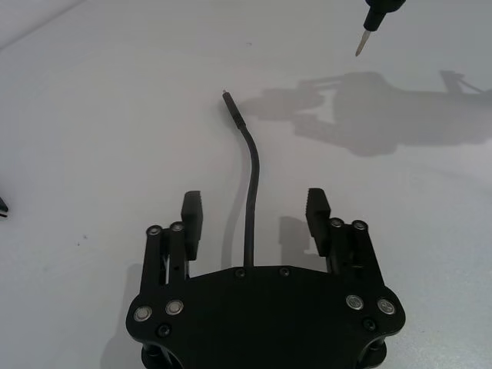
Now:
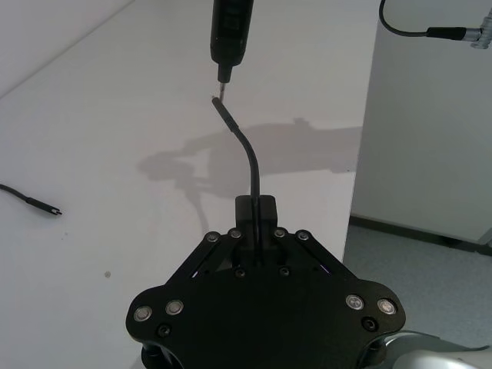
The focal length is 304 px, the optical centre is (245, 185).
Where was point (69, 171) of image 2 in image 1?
[103, 137]
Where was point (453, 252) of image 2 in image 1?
out of view
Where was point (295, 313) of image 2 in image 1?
on the gripper
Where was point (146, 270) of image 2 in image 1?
hidden
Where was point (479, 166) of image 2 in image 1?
out of view
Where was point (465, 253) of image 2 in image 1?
out of view
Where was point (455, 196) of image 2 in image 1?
out of view
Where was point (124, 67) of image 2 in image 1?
[177, 13]
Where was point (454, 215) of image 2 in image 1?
out of view
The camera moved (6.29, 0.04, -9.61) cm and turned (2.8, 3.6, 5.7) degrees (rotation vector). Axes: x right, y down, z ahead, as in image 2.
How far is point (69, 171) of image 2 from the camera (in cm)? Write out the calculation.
Same point in image 1: (103, 137)
Lens distortion: small
Corrected for the turn = (103, 137) rotated by (-2.8, -3.6, -5.7) degrees = (76, 166)
Shift in x = 76 - 69 = 7 px, too small to triangulate
Depth ≈ 34.0 cm
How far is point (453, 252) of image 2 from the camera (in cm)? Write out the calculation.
Same point in image 1: out of view, so can't triangulate
Depth ≈ 134.5 cm
